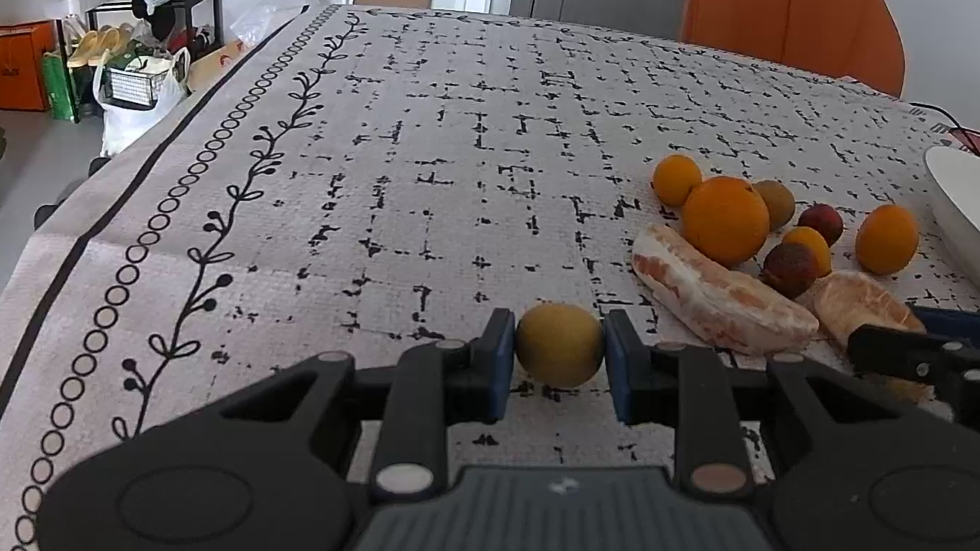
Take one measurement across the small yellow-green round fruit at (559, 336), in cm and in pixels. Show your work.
Physical span ≈ 2.4 cm
Endpoints: (559, 303), (559, 390)
Span in the image = 390 - 303 = 87 px
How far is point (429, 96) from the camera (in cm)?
32.0
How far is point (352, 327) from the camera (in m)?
0.17
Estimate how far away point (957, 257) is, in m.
0.28
